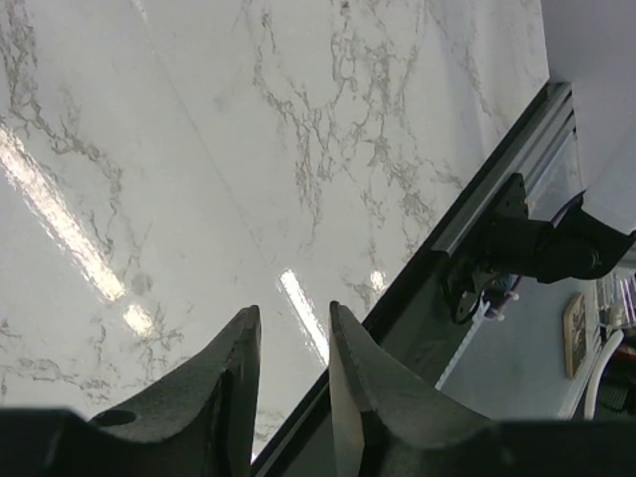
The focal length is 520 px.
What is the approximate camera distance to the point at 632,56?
0.68 metres

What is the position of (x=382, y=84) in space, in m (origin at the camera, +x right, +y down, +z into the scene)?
(0.052, -0.125, 0.429)

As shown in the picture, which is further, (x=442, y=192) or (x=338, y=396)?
(x=442, y=192)

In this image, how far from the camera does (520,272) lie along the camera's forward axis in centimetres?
56.9

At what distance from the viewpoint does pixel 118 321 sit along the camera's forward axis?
11.03 inches

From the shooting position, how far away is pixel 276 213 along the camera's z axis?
0.36 m

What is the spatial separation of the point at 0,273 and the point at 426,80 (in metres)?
0.38

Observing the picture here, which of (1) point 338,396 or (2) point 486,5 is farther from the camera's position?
(2) point 486,5

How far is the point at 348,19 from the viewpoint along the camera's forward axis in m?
0.39

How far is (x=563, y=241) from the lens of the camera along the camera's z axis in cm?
51.2

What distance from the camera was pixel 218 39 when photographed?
1.006 feet

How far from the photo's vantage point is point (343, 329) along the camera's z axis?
0.12m

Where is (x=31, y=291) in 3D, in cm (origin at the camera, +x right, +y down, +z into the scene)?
(-13.8, 2.5, 24.5)

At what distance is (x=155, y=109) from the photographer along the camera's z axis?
0.28 meters

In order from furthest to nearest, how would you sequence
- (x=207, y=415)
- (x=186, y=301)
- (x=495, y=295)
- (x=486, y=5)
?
1. (x=495, y=295)
2. (x=486, y=5)
3. (x=186, y=301)
4. (x=207, y=415)

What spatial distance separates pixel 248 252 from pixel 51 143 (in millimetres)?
141

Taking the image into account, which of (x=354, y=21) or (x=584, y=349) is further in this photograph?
(x=584, y=349)

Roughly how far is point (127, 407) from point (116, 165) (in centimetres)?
21.8

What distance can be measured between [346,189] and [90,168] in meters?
0.20

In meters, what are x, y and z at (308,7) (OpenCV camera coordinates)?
(-0.007, -0.158, 0.358)

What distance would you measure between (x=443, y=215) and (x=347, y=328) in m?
0.43

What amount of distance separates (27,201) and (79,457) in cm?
23.7

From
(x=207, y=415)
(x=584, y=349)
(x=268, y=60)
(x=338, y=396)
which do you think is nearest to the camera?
(x=207, y=415)
